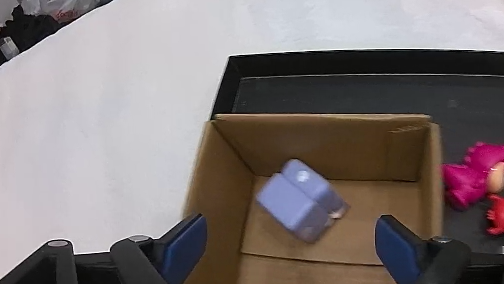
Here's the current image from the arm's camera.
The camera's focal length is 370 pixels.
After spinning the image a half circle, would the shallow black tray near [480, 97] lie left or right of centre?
left
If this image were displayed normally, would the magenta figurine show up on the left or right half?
right
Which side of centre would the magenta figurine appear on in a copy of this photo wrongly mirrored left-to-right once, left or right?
left
